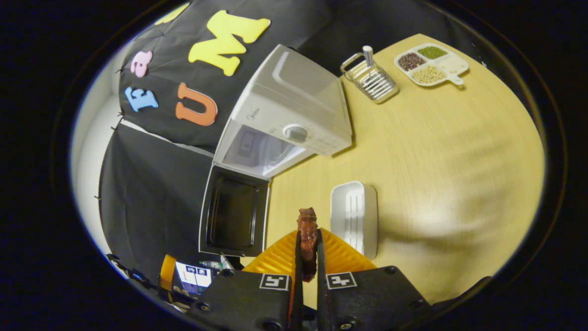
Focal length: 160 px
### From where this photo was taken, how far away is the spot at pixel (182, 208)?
It's about 100.2 cm away.

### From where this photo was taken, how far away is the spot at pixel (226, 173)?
It's about 52.0 cm away.

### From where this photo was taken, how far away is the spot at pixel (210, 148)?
It's about 112.0 cm away.

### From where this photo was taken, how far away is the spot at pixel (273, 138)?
It's about 61.3 cm away.

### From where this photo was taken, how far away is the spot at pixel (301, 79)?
It's about 27.7 cm away.

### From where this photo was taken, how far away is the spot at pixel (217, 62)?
It's about 49.8 cm away.

